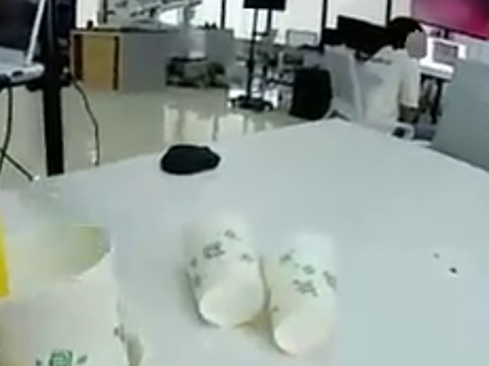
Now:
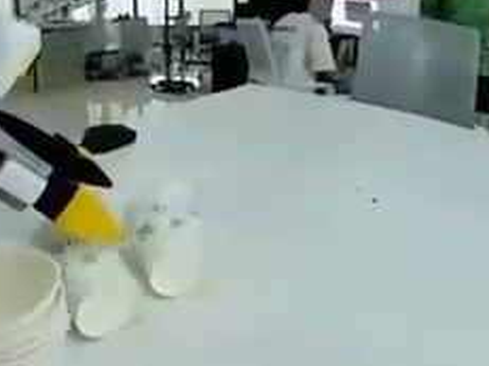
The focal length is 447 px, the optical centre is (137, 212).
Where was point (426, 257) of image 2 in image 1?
out of view
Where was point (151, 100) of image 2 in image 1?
[228, 114]
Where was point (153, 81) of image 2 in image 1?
[232, 95]
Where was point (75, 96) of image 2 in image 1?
[153, 99]
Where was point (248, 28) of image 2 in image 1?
[336, 56]
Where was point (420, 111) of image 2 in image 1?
out of view
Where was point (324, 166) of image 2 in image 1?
[407, 220]
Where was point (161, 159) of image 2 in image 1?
[245, 188]
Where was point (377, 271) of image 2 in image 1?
[450, 347]
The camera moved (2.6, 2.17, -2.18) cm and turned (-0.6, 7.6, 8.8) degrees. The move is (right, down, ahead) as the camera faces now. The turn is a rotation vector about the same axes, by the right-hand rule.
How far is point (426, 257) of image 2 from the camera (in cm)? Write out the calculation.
In image 1: out of view, so can't triangulate
Depth ≈ 39.3 cm
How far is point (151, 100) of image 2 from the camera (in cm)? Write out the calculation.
In image 1: (228, 114)
Lens distortion: small
Corrected for the turn = (228, 114) rotated by (0.6, -7.6, -8.8) degrees = (152, 103)
Shift in y = 103 − 100 = 3 px, too small to triangulate
Depth ≈ 430.3 cm
